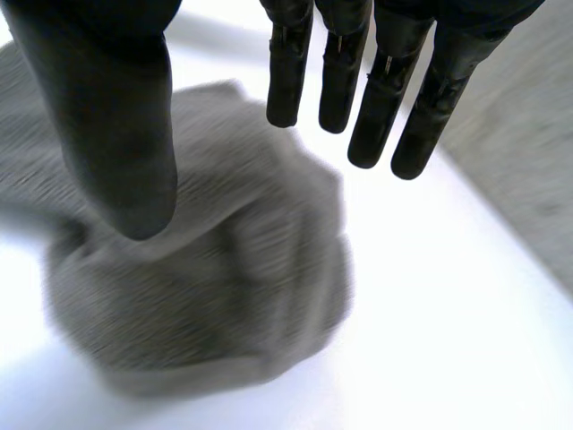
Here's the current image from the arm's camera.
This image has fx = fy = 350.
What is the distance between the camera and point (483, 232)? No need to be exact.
23 in

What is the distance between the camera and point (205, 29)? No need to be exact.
21 in

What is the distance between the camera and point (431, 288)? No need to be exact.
16 in

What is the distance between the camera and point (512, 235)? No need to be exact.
25 in

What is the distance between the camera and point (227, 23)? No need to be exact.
22 in

